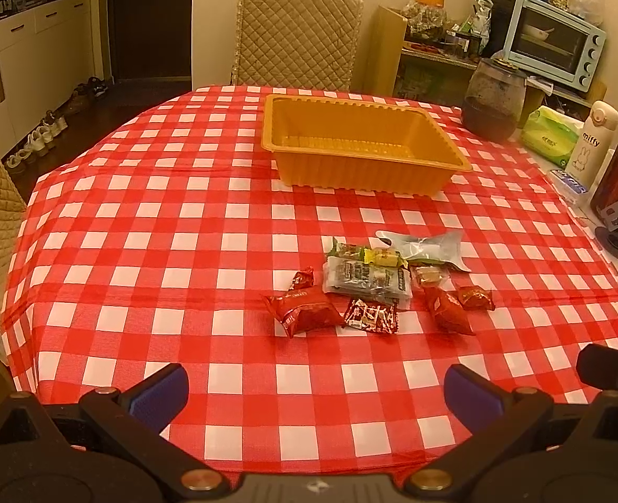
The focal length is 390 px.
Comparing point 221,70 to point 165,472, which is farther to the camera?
point 221,70

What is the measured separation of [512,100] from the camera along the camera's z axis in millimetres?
687

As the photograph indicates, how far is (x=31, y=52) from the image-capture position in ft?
5.90

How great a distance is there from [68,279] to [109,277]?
4.9 cm

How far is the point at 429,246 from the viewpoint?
1.380ft

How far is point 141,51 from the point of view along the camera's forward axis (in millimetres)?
2817

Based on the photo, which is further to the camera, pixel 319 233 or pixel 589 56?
pixel 589 56

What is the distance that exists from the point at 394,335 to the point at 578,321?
0.817ft

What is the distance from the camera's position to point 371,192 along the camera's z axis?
20.81 inches

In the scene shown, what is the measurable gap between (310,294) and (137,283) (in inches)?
6.93

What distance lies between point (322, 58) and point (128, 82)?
2441 mm

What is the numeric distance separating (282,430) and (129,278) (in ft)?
0.71

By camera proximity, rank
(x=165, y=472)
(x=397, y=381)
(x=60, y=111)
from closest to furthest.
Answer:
(x=165, y=472) < (x=397, y=381) < (x=60, y=111)

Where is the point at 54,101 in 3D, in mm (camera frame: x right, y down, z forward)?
(-1821, -1095, 2230)

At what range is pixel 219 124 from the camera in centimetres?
64.7

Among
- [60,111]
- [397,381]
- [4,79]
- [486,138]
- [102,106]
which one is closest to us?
[397,381]

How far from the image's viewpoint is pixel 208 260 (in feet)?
1.32

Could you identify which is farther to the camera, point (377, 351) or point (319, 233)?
point (319, 233)

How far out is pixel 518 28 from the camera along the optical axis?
1130 mm

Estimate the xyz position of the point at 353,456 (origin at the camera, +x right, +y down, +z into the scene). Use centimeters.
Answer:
(3.3, 15.3, 26.3)

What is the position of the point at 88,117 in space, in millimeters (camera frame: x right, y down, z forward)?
(-1615, -999, 2429)

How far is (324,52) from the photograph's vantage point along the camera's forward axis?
4.226 feet

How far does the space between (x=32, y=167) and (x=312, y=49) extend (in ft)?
6.01
